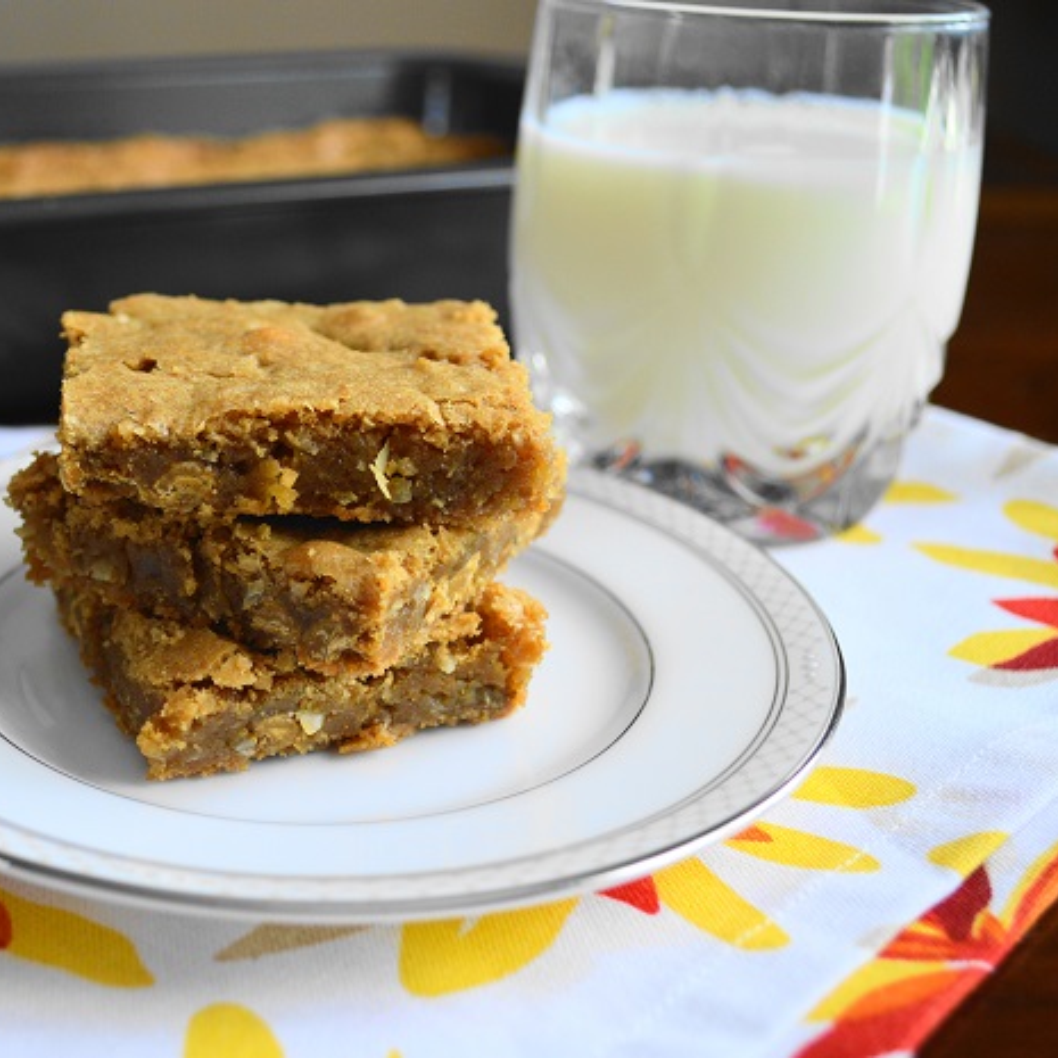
Query: How much further from the lens than the stack of blondie bars near (292, 522) is the spot at (886, 71)? [cm]
Result: 5.5 cm.
Query: The milk or the cut square dessert bar near (269, 572), which one's closer?
Result: The cut square dessert bar.
Query: For this image, determine the depth of the white ceramic plate. [cm]
Result: 30.6 cm.
Query: What's the camera depth reading for the spot at (663, 249)? [cm]
Result: 40.8 cm.
Query: Find the distance between the spot at (351, 663) and the camera. [cm]
Result: 33.2 cm.
Query: Depth estimate for the spot at (280, 196), please. [cm]
Result: 46.3 cm.
Query: what is distance between the milk near (736, 271) and the cut square dessert bar near (269, 572)
[cm]
Result: 12.3 cm.
Query: How much distance lies between the spot at (886, 71) and the stack of blondie bars near (292, 522), point to point? [cm]
Result: 14.1 cm.
